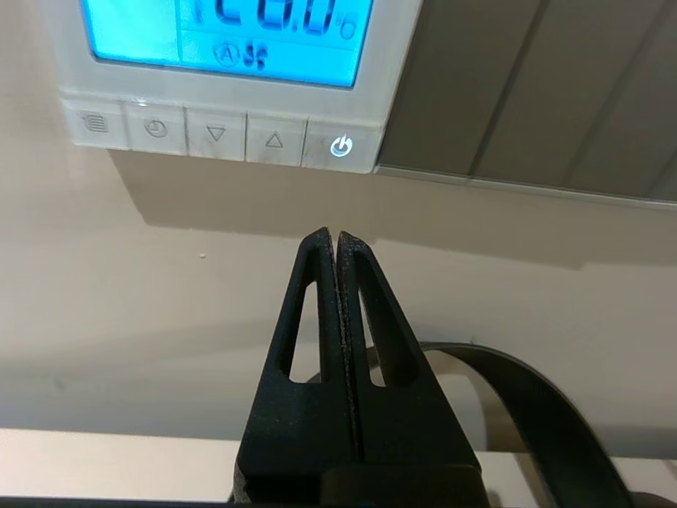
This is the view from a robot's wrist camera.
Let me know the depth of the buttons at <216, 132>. 121 millimeters
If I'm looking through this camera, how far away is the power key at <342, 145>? 127 millimeters
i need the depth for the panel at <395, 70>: 114 millimeters
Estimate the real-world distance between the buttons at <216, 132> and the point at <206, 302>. 99 millimeters
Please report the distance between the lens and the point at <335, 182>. 157 millimeters
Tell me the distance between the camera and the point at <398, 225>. 173 millimeters
